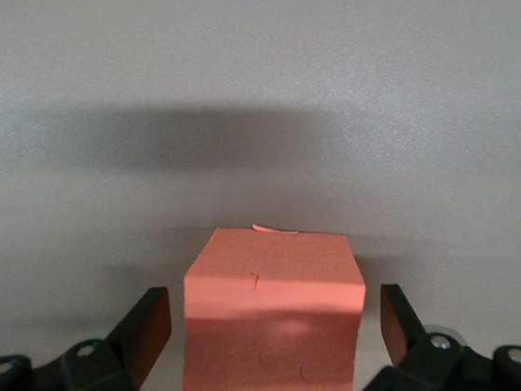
How distant is the orange block seen at (272, 312) from the gripper fingertips?
Answer: I'd put it at 1.7 inches.
